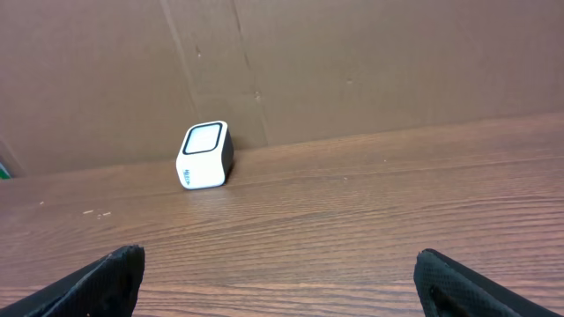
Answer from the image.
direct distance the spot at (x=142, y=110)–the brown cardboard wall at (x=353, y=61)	19.7 inches
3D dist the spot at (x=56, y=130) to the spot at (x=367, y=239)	33.0 inches
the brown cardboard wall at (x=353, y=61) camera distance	22.1 inches
